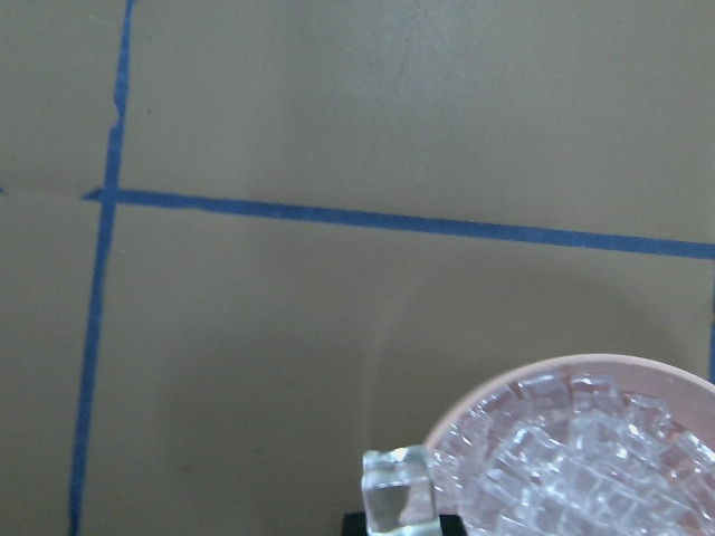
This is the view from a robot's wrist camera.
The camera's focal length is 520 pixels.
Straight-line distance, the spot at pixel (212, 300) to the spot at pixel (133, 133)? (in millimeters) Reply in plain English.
Straight-line distance, the spot at pixel (212, 300) to the spot at pixel (133, 133): 125 millimeters.

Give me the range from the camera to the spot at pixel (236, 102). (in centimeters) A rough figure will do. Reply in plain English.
The range from the camera to the spot at pixel (236, 102) is 35 centimeters.

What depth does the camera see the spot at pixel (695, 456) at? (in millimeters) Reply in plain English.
Along the camera's viewing axis, the spot at pixel (695, 456) is 278 millimeters out.

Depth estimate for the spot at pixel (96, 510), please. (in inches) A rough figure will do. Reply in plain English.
From the viewpoint of this photo, the spot at pixel (96, 510) is 13 inches away.

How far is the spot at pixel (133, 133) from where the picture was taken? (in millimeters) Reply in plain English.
The distance between the lens and the spot at pixel (133, 133) is 346 millimeters.

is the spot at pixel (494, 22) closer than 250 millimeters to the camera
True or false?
false

